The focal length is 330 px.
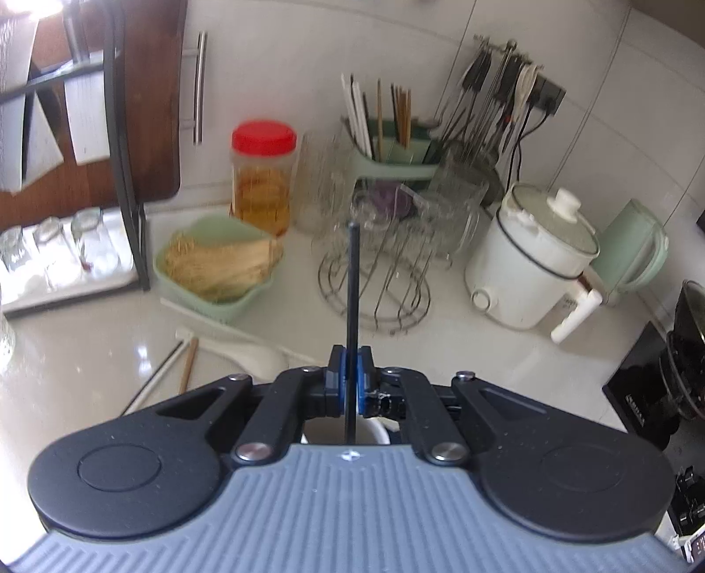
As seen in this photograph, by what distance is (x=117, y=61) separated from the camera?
198mm

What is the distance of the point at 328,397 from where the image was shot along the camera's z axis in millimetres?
98

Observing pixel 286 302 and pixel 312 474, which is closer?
pixel 312 474

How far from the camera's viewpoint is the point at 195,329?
14.11 inches

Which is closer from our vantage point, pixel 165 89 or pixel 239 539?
pixel 239 539

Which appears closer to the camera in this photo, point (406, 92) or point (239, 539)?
point (239, 539)

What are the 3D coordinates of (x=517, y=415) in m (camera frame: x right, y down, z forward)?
(0.045, 0.038, 0.076)

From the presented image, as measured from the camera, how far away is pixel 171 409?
0.236 feet

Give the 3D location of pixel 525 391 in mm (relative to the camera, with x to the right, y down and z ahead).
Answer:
(246, 163, 405)

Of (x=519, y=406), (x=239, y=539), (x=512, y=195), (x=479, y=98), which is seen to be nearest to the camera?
(x=239, y=539)

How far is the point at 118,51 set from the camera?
19.4 cm

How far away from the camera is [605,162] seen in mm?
752

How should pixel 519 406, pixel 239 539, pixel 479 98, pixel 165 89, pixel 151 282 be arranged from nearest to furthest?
pixel 239 539 < pixel 519 406 < pixel 165 89 < pixel 151 282 < pixel 479 98

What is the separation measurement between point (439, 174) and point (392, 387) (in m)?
0.472

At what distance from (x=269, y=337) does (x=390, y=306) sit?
175 millimetres

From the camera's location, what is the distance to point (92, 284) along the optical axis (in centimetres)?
33.1

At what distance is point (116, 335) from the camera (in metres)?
0.319

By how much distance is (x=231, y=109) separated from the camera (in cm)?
41.3

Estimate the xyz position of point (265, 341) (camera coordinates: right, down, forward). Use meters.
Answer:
(-0.101, 0.075, 0.372)

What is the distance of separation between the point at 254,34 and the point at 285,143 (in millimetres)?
168

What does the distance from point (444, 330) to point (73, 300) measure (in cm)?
51.7

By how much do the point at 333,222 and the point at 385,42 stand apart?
1.016 feet

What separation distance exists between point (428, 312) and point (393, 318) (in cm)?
6.0
